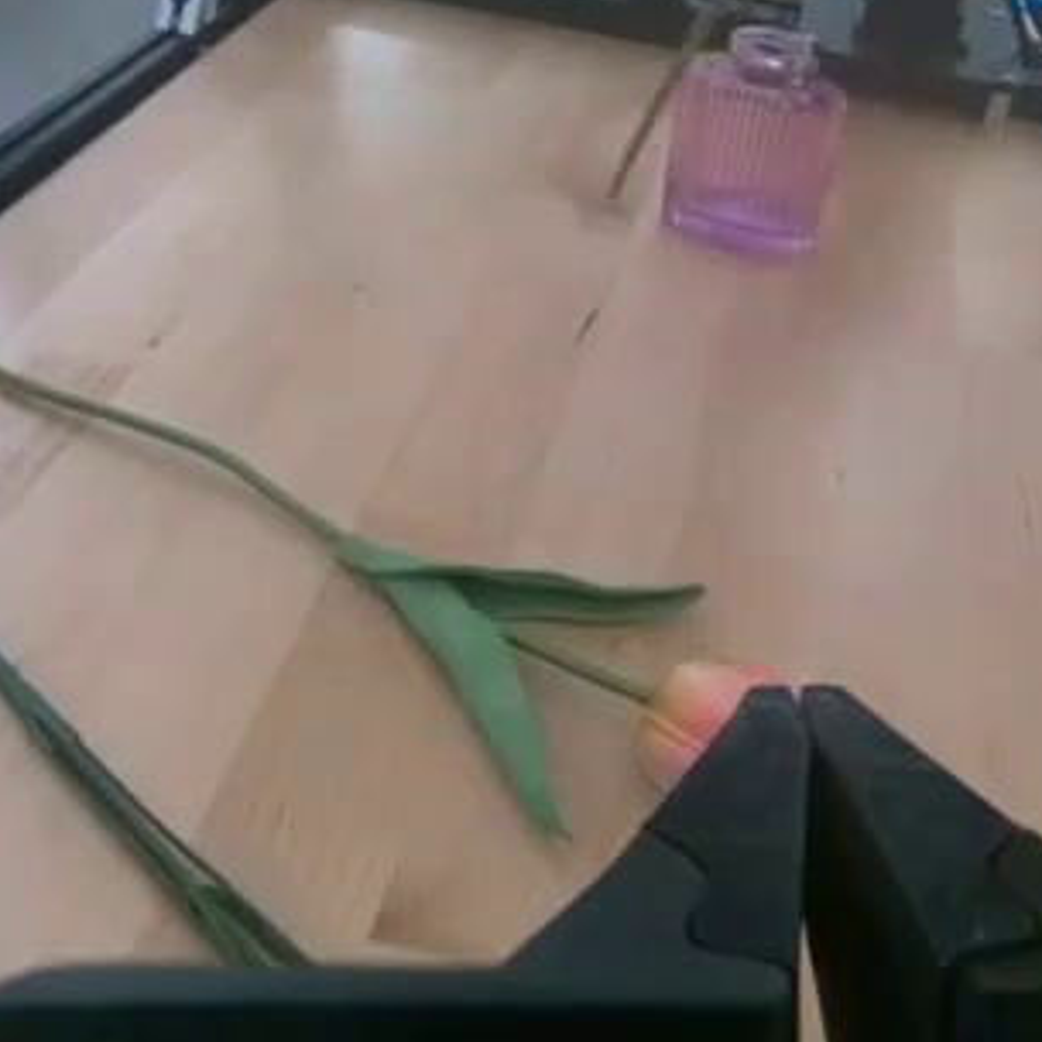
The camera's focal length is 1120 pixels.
Question: Which side should I shove the pink ribbed vase from, right or left, so it slides out of the frame across the closer side edge? Return JSON.
Answer: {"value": "left"}

Question: Right or left: which direction should I push the pink ribbed vase to close its gap with the photo's centre line? Return JSON.
Answer: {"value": "left"}

